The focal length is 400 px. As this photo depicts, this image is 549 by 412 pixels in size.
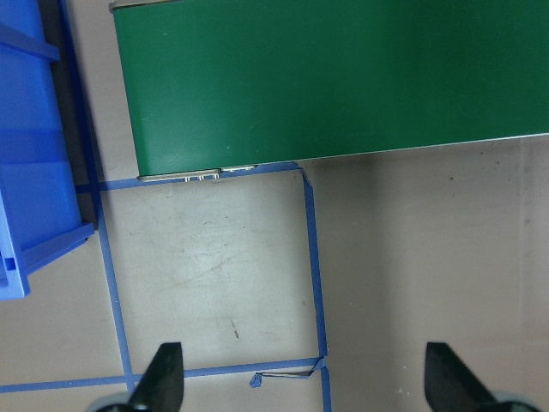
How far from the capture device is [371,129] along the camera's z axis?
0.366 metres

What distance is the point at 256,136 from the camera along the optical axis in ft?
1.208

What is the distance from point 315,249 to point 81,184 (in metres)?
0.274

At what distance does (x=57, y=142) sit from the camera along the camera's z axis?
41.4 cm

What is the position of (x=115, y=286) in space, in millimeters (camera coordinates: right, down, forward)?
(-189, 92, 466)

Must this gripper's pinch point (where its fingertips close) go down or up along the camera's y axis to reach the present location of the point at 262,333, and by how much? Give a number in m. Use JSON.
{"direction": "down", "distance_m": 0.093}

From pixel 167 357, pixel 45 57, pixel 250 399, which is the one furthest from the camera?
pixel 250 399

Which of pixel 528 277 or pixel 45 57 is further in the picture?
pixel 528 277

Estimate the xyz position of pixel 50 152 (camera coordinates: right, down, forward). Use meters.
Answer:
(-0.228, -0.056, 0.400)

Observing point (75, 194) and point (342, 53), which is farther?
point (75, 194)

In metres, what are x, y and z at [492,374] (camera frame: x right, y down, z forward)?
(0.265, 0.205, 0.486)

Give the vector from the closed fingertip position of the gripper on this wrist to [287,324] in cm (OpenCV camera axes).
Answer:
(0.1, 8.2, 31.4)

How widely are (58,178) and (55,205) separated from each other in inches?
1.20

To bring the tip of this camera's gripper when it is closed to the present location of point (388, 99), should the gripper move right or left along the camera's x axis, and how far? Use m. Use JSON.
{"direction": "right", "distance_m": 0.089}

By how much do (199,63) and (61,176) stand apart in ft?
0.633

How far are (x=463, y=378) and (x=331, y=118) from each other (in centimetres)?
28.1

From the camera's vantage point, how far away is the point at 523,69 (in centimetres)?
35.8

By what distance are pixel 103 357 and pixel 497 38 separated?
54.2 centimetres

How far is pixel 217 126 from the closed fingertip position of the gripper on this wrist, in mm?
255

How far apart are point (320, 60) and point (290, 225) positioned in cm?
18.1

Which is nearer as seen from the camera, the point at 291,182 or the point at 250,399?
the point at 291,182

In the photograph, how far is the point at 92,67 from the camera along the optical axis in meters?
0.423

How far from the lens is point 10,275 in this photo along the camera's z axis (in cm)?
31.9

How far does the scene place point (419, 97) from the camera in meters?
0.362

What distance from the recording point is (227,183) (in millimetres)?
445

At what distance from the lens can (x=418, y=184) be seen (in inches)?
17.50

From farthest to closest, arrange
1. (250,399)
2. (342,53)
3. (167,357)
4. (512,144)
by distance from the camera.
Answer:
(250,399) → (512,144) → (342,53) → (167,357)
